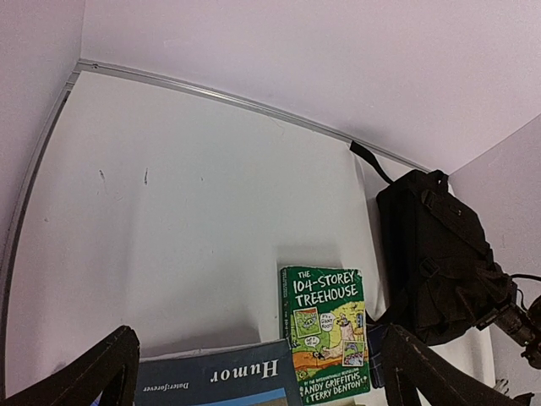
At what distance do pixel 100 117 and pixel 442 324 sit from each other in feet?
2.23

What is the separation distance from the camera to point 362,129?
2.220 feet

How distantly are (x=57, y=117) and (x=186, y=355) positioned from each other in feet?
1.22

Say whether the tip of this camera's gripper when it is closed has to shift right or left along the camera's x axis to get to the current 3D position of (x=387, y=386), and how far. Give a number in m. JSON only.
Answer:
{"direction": "right", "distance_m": 0.046}

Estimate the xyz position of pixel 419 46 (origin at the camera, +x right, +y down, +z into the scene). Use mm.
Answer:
(304, -295, 450)

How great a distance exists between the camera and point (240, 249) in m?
0.39

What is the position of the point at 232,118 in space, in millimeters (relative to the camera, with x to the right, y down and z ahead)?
(-55, -142, 502)

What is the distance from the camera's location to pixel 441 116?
0.63m

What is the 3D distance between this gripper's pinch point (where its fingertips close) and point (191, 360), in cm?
21.2

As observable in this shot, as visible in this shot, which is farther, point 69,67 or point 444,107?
point 444,107

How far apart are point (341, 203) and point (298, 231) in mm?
130

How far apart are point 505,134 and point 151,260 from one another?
103.8cm

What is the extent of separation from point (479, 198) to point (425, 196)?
1.676ft

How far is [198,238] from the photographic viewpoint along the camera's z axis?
37.1 centimetres

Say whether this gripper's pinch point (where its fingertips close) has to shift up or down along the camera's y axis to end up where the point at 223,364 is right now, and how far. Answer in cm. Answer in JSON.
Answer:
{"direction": "down", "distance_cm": 12.0}

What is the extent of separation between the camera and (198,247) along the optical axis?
1.198 feet

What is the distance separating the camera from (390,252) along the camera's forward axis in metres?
0.52

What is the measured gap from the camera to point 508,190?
2.278 feet

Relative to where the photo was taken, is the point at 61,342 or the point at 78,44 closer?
the point at 61,342

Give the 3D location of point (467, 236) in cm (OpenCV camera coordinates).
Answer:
(44.1, 8.3, 51.3)

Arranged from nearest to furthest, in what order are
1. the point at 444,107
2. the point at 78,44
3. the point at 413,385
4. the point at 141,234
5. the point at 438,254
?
the point at 413,385
the point at 141,234
the point at 78,44
the point at 438,254
the point at 444,107

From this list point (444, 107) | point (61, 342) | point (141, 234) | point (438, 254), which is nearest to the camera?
point (61, 342)

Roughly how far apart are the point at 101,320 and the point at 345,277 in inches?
13.42

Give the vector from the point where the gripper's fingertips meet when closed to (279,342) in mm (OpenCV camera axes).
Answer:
(17, 103, 190)

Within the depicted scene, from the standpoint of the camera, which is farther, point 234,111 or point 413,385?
point 234,111

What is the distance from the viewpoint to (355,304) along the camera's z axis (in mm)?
403

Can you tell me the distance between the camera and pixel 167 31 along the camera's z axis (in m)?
0.41
